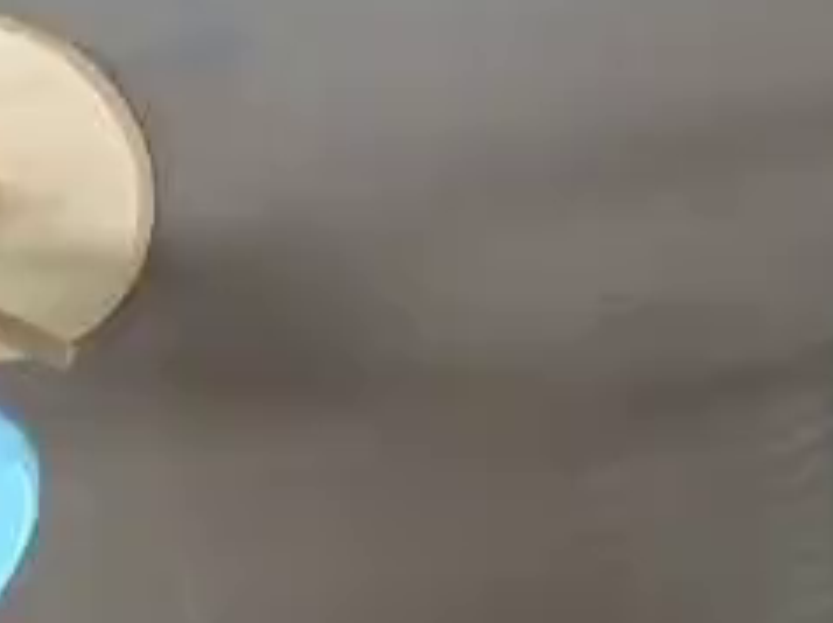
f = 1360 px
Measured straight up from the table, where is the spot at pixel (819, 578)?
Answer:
0 mm
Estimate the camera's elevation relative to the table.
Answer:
575 mm
